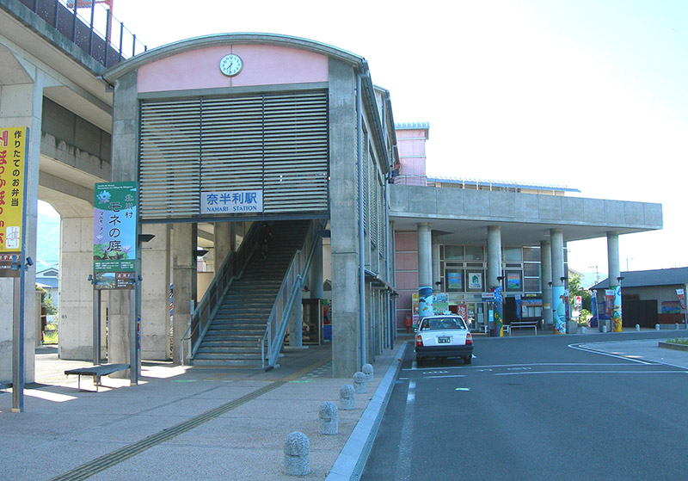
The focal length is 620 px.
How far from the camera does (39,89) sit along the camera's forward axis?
1480cm

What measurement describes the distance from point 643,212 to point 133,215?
1500 inches

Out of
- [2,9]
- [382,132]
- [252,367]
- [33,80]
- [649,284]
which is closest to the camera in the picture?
[2,9]

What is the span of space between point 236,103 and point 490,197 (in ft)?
84.6

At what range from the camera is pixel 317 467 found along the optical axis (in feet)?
21.0

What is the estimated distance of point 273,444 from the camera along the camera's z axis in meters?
7.56

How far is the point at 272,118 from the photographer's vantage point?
1605cm

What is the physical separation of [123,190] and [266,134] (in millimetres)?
3769

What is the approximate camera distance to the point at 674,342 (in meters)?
24.8

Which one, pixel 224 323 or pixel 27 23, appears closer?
pixel 27 23

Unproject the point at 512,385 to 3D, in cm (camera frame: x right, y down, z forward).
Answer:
(377, 323, 1390)

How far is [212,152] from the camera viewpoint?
1596cm

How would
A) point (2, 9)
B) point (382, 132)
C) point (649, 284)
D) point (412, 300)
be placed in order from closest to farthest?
point (2, 9) < point (382, 132) < point (412, 300) < point (649, 284)

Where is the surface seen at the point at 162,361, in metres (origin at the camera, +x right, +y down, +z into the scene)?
(-6.25, 4.17, 21.39)

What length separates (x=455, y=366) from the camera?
1908 centimetres

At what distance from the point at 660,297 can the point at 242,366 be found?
146 feet

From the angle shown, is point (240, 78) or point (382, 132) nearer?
point (240, 78)

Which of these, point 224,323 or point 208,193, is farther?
point 224,323

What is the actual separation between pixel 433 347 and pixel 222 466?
12696 millimetres

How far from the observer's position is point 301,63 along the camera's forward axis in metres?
16.0

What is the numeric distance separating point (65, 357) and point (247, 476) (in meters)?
18.9

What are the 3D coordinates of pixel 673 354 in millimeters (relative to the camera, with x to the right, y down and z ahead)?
(11548, 3975, 21797)

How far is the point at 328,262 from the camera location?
129 ft
